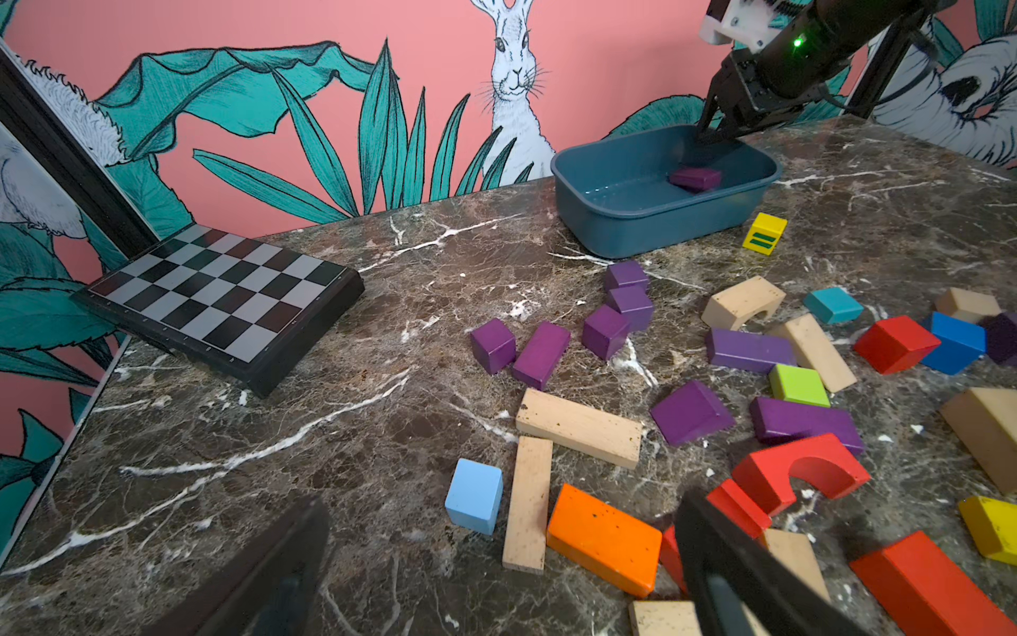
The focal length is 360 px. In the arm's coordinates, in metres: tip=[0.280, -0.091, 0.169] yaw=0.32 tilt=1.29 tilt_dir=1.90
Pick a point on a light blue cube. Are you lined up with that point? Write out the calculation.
Light blue cube: at (471, 502)
Going straight down, the gripper lands at: (517, 620)
Offset right in the image ≈ -0.025 m
Offset up in the image ≈ 0.048 m
Image right, in the arm's axes = (cos(yaw), sin(yaw)) = (cos(0.32), sin(0.32)) = (0.949, 0.315)
Image up, in the arm's axes = (-sin(yaw), cos(yaw)) = (-0.315, 0.949)
Move = offset right × image right + offset up × image up = -0.025 × (0.949, 0.315) + 0.048 × (-0.315, 0.949) = (-0.039, 0.038) m
New position = tip + move = (0.280, -0.091) + (-0.039, 0.038) = (0.241, -0.053) m
Length of the move = √((-0.039)² + 0.038²) = 0.054 m
Lined up (within 0.02 m)? 0.054 ≥ 0.02, so no
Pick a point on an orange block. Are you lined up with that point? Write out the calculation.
Orange block: at (605, 539)
Going straight down, the gripper lands at: (517, 620)
Offset right in the image ≈ 0.051 m
Offset up in the image ≈ 0.028 m
Image right, in the arm's axes = (cos(yaw), sin(yaw)) = (cos(0.32), sin(0.32)) = (0.949, 0.315)
Image up, in the arm's axes = (-sin(yaw), cos(yaw)) = (-0.315, 0.949)
Move = offset right × image right + offset up × image up = 0.051 × (0.949, 0.315) + 0.028 × (-0.315, 0.949) = (0.040, 0.043) m
New position = tip + move = (0.280, -0.091) + (0.040, 0.043) = (0.320, -0.048) m
Length of the move = √(0.040² + 0.043²) = 0.059 m
Lined up (within 0.02 m)? 0.059 ≥ 0.02, so no
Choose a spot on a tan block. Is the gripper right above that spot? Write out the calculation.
Tan block: at (754, 297)
Going straight down, the gripper lands at: (517, 620)
Offset right in the image ≈ 0.221 m
Offset up in the image ≈ 0.203 m
Image right, in the arm's axes = (cos(yaw), sin(yaw)) = (cos(0.32), sin(0.32)) = (0.949, 0.315)
Image up, in the arm's axes = (-sin(yaw), cos(yaw)) = (-0.315, 0.949)
Move = offset right × image right + offset up × image up = 0.221 × (0.949, 0.315) + 0.203 × (-0.315, 0.949) = (0.146, 0.262) m
New position = tip + move = (0.280, -0.091) + (0.146, 0.262) = (0.426, 0.171) m
Length of the move = √(0.146² + 0.262²) = 0.300 m
Lined up (within 0.02 m)? 0.300 ≥ 0.02, so no
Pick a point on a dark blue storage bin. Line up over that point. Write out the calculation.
Dark blue storage bin: at (612, 217)
Going straight down, the gripper lands at: (517, 620)
Offset right in the image ≈ 0.111 m
Offset up in the image ≈ 0.287 m
Image right, in the arm's axes = (cos(yaw), sin(yaw)) = (cos(0.32), sin(0.32)) = (0.949, 0.315)
Image up, in the arm's axes = (-sin(yaw), cos(yaw)) = (-0.315, 0.949)
Move = offset right × image right + offset up × image up = 0.111 × (0.949, 0.315) + 0.287 × (-0.315, 0.949) = (0.015, 0.307) m
New position = tip + move = (0.280, -0.091) + (0.015, 0.307) = (0.295, 0.216) m
Length of the move = √(0.015² + 0.307²) = 0.307 m
Already lined up (within 0.02 m)? 0.307 ≥ 0.02, so no
